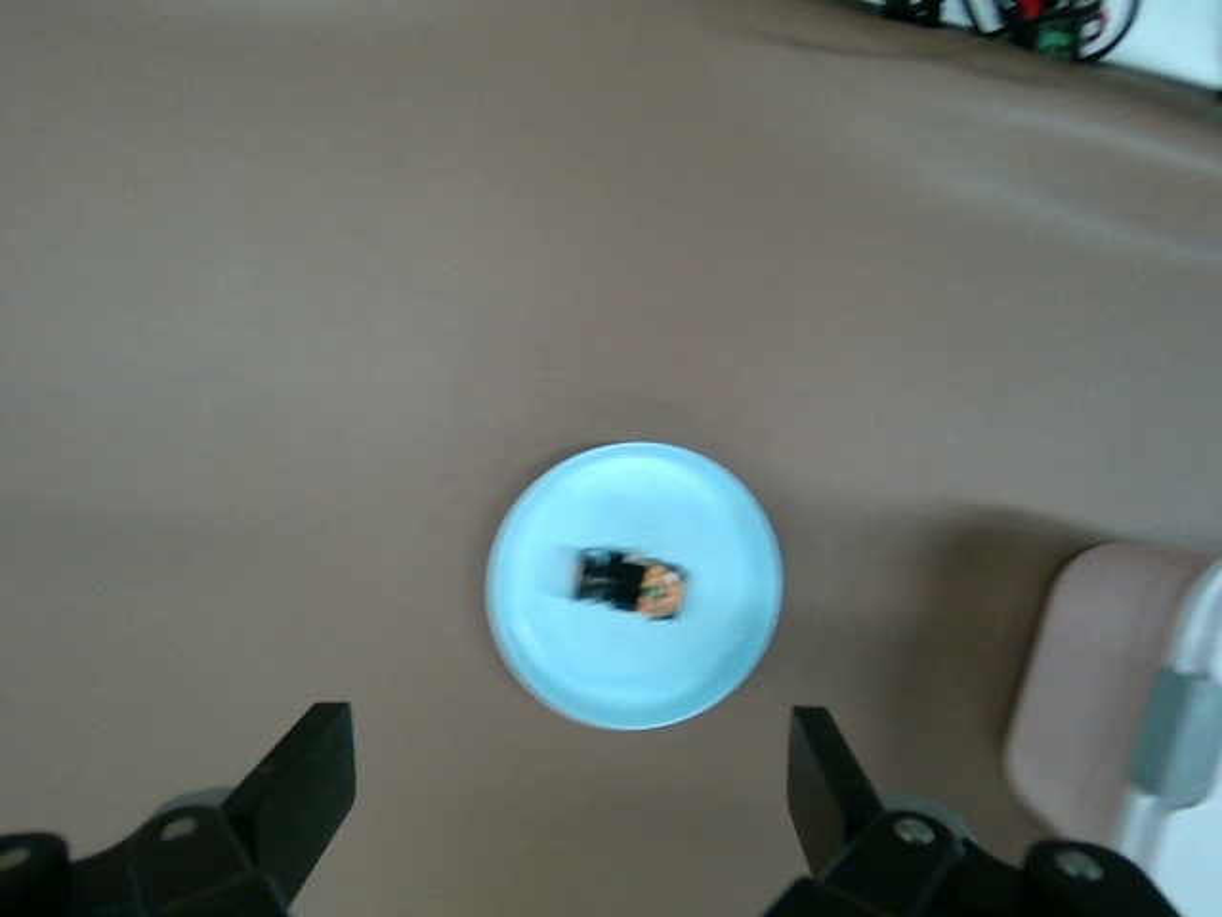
**How much is the width of the blue plate at (613,669)?
A) 42 centimetres
B) 19 centimetres**
B

**What depth would a depth sensor at the camera report for the blue plate at (613,669)?
A) 49 centimetres
B) 78 centimetres**
A

